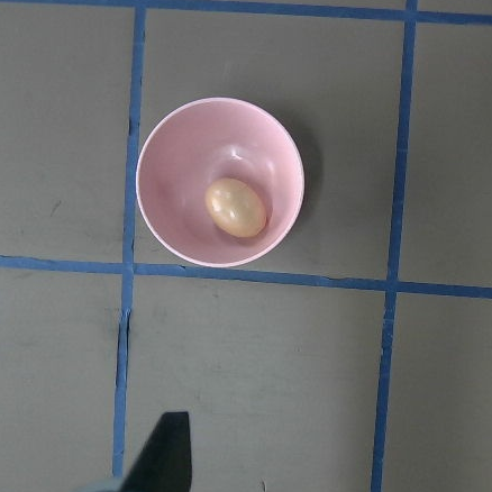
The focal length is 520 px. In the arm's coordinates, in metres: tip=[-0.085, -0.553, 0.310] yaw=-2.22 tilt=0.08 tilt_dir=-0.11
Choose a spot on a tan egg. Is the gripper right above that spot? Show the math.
Tan egg: pixel (236, 209)
Spot straight below the gripper: (334, 288)
Error right in the image ≈ -0.081 m
Error up in the image ≈ 0.072 m
Image right, in the arm's axes = (cos(yaw), sin(yaw)) = (cos(-2.22), sin(-2.22)) = (-0.605, -0.797)
Image up, in the arm's axes = (-sin(yaw), cos(yaw)) = (0.797, -0.605)
Move = error right × image right + error up × image up = -0.081 × (-0.605, -0.797) + 0.072 × (0.797, -0.605) = (0.106, 0.021) m
Goal = tip + move = (-0.085, -0.553) + (0.106, 0.021) = (0.021, -0.532) m
Distance to move = √(0.106² + 0.021²) = 0.108 m
Lined up (within 0.02 m)? 0.108 ≥ 0.02, so no
